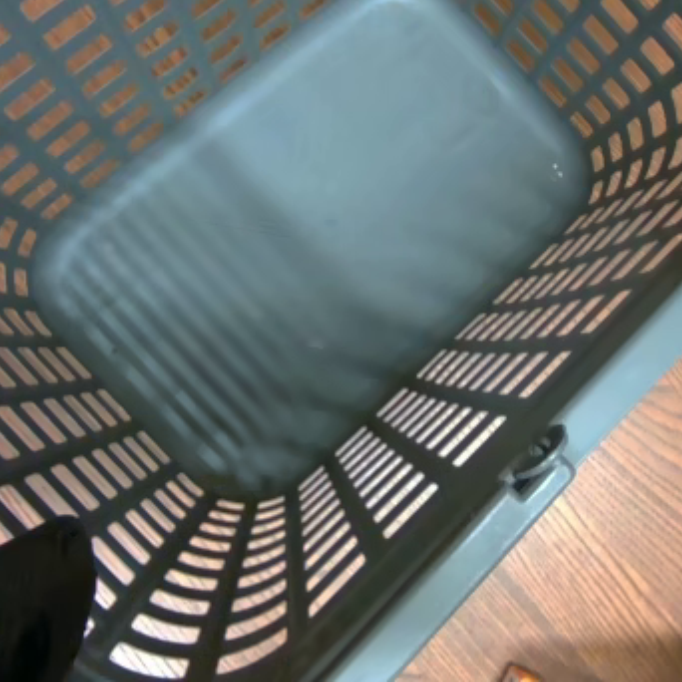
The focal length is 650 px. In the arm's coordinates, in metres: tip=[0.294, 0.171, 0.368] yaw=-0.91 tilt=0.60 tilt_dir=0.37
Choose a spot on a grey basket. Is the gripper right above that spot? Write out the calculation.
Grey basket: at (266, 234)
Where the gripper would land: (317, 432)
Offset right in the image ≈ -0.038 m
Offset up in the image ≈ 0.135 m
Image right, in the arm's axes = (cos(yaw), sin(yaw)) = (cos(-0.91), sin(-0.91)) = (0.614, -0.790)
Image up, in the arm's axes = (-sin(yaw), cos(yaw)) = (0.790, 0.614)
Move = offset right × image right + offset up × image up = -0.038 × (0.614, -0.790) + 0.135 × (0.790, 0.614) = (0.083, 0.113) m
Target = tip + move = (0.294, 0.171) + (0.083, 0.113) = (0.377, 0.284) m
Distance to move = √(0.083² + 0.113²) = 0.140 m
Lined up (within 0.02 m)? 0.140 ≥ 0.02, so no
